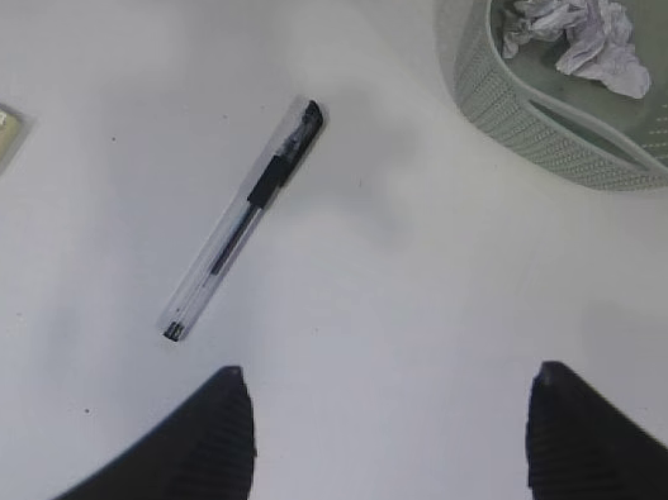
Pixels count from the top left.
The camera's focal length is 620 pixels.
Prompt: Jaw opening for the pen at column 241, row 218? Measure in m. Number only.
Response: 0.018

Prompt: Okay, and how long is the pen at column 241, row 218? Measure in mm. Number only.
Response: 151

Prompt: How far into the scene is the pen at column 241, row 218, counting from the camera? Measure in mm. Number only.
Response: 339

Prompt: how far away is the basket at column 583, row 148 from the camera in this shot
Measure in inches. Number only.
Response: 12.2

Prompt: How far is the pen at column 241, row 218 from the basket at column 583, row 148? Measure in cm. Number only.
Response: 18.3

